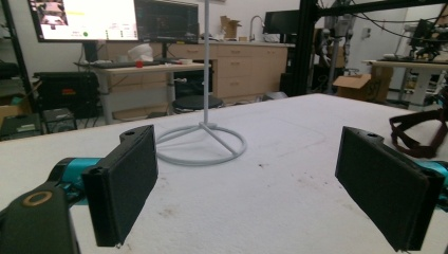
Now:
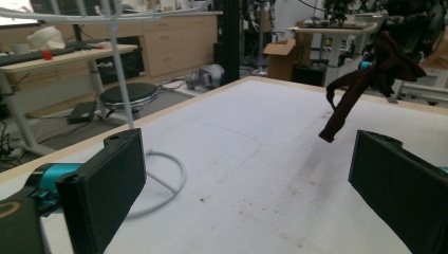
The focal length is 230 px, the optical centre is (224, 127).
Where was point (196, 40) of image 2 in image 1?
[264, 69]
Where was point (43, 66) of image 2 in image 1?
[136, 71]
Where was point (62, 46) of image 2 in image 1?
[151, 59]
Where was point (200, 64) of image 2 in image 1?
[265, 91]
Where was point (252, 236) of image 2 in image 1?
[311, 199]
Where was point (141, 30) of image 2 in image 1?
[215, 55]
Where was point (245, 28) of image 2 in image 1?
[315, 62]
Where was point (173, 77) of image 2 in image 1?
[238, 101]
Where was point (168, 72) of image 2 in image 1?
[233, 96]
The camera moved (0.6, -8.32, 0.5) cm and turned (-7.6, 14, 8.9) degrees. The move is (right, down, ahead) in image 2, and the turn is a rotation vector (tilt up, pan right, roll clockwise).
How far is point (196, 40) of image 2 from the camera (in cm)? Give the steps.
Same point in image 1: (264, 69)
Lens distortion: small
Corrected for the turn = (264, 69) rotated by (7.6, -14, -8.9) degrees = (196, 34)
Parallax in y = 34 - 40 = -6 px, too small to triangulate
Estimated depth ~ 329.7 cm
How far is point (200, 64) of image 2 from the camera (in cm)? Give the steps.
Same point in image 1: (265, 91)
Lens distortion: small
Corrected for the turn = (265, 91) rotated by (7.6, -14, -8.9) degrees = (200, 58)
Parallax in y = 58 - 64 = -6 px, too small to triangulate
Estimated depth ~ 350.5 cm
